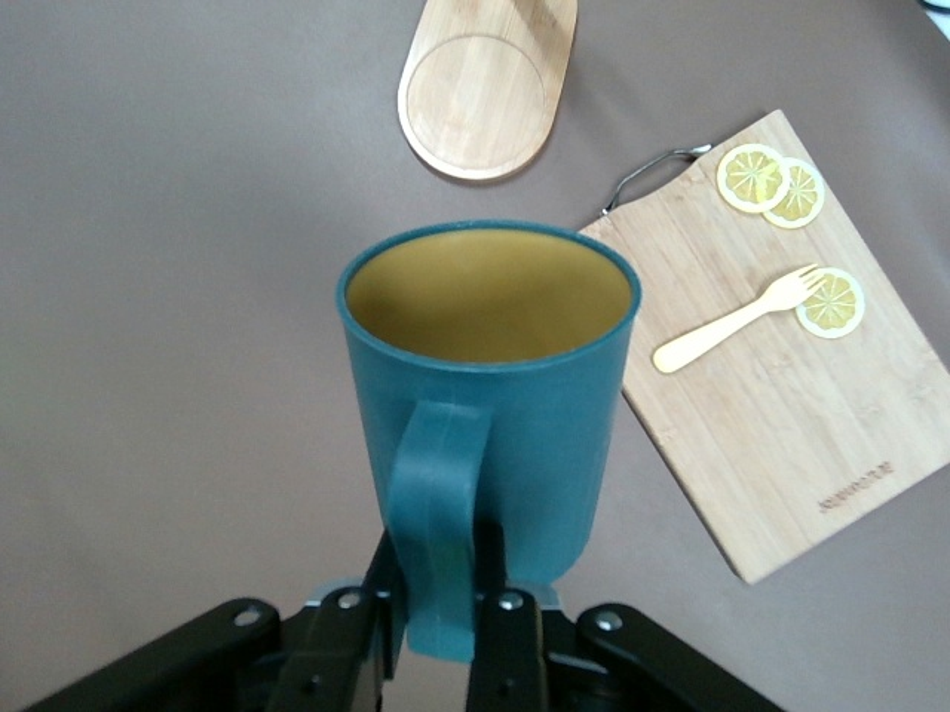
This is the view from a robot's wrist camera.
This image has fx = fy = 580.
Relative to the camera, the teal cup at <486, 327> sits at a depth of 20.2 centimetres.
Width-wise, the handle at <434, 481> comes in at 1.8 centimetres.
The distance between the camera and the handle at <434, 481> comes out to 11.8 centimetres.
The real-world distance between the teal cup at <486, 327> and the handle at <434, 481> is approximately 9.3 centimetres.
